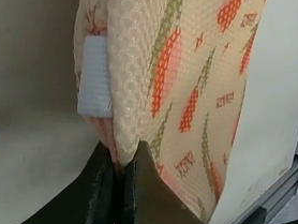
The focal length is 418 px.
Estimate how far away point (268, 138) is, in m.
0.518
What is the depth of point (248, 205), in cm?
52.2
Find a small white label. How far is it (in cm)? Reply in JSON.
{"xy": [96, 75], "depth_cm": 12.9}
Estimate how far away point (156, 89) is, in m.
0.158
